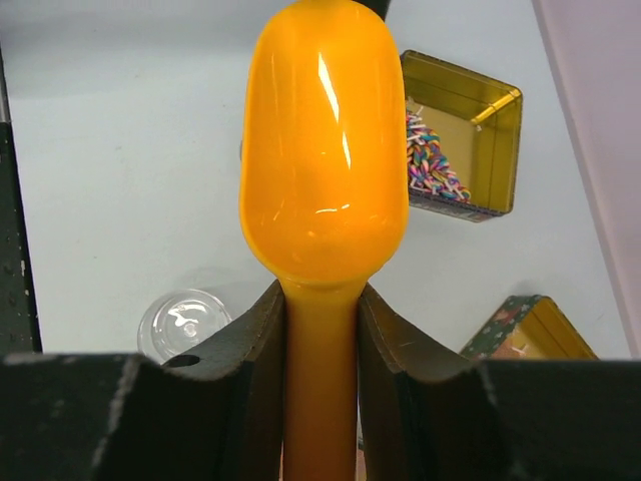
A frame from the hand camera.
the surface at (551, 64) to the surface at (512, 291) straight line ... 35.6 centimetres
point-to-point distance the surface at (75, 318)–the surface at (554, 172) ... 62.7 centimetres
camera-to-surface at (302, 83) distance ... 12.1 centimetres
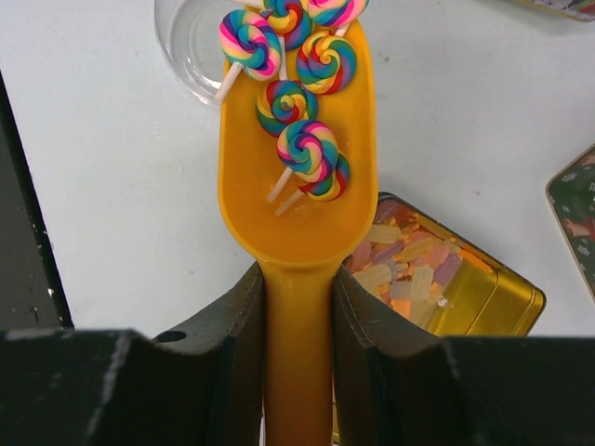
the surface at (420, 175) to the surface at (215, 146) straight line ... 15.9 centimetres
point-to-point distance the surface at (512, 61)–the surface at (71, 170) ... 33.6 centimetres
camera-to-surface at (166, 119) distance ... 23.9 centimetres
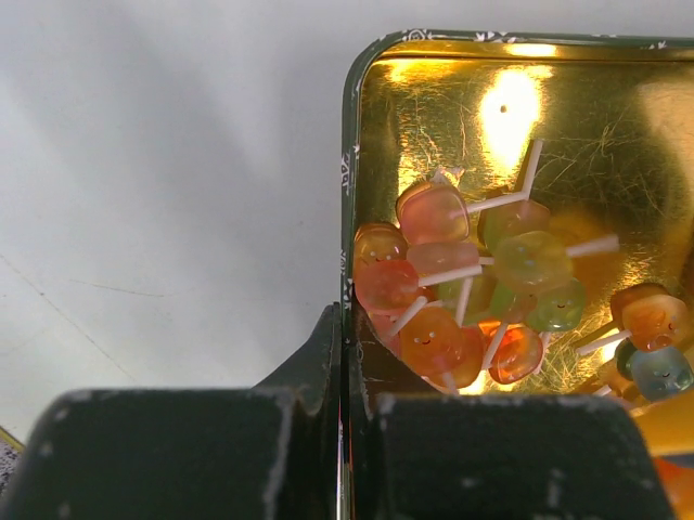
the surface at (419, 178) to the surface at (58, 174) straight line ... 12.2 centimetres
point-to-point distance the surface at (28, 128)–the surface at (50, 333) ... 7.7 centimetres
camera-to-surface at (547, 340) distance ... 15.4 centimetres
